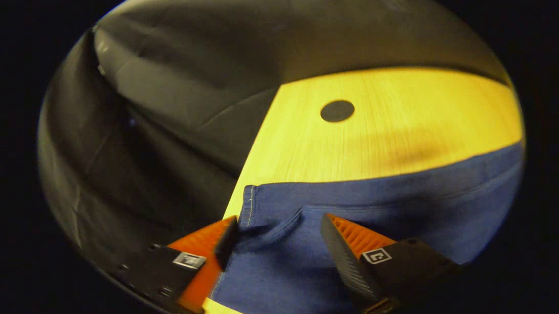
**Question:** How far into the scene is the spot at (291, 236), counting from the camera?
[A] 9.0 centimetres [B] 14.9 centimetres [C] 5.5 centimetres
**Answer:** [B]

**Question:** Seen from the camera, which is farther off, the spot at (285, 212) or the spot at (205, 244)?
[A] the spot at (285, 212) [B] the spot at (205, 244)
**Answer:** [A]

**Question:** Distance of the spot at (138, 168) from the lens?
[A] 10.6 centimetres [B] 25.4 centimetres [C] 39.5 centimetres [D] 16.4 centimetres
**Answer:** [C]

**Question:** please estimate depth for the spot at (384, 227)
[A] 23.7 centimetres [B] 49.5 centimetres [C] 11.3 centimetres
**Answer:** [C]

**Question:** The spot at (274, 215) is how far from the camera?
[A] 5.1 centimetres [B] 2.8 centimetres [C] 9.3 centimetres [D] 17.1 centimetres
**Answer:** [D]

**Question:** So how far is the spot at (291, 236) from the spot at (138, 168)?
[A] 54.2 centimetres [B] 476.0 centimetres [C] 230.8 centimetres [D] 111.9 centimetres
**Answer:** [A]

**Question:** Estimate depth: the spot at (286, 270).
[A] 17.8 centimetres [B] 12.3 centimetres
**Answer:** [B]

